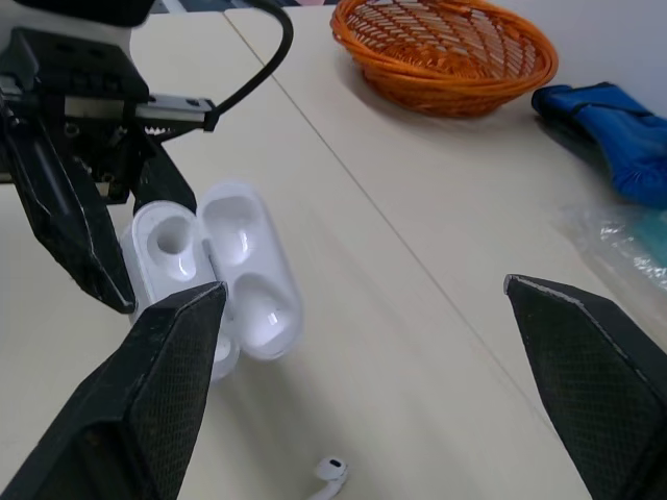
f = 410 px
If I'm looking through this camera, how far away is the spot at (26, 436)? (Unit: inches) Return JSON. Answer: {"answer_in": 8.9}
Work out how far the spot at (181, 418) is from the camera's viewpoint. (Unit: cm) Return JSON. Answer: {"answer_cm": 7.3}
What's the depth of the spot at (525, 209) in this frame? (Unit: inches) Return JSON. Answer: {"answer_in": 17.2}
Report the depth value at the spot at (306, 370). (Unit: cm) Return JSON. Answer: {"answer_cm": 28.0}
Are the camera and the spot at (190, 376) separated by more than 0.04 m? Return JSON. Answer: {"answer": true}
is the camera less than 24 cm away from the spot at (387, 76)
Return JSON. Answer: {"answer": false}
